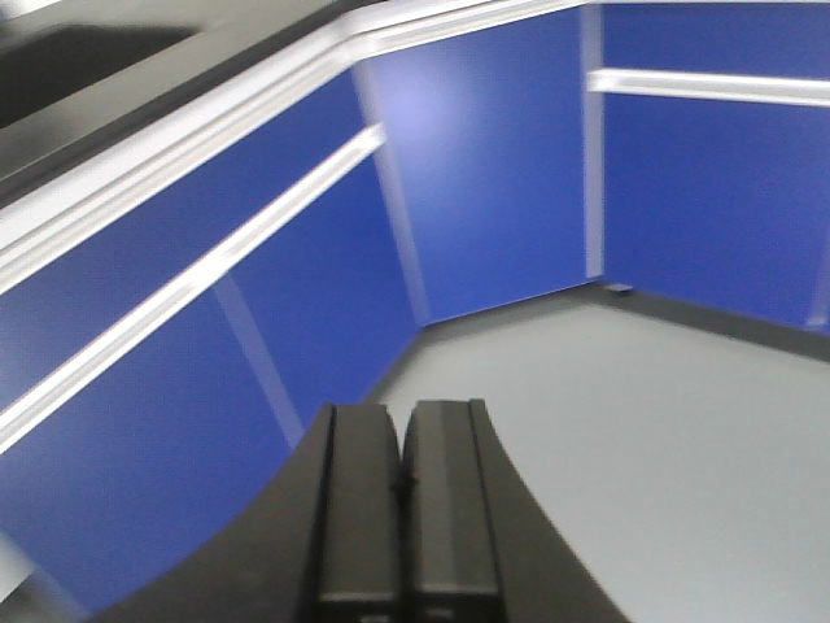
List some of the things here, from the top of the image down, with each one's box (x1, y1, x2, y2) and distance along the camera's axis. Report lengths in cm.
1. blue kitchen cabinet: [603, 3, 830, 79], 91.8 cm
2. blue kitchen cabinet: [362, 9, 586, 322], 103.6 cm
3. blue kitchen cabinet: [0, 74, 363, 410], 64.5 cm
4. blue kitchen cabinet: [606, 95, 830, 327], 113.9 cm
5. blue kitchen cabinet: [230, 160, 418, 424], 96.3 cm
6. blue kitchen cabinet: [0, 292, 290, 611], 79.6 cm

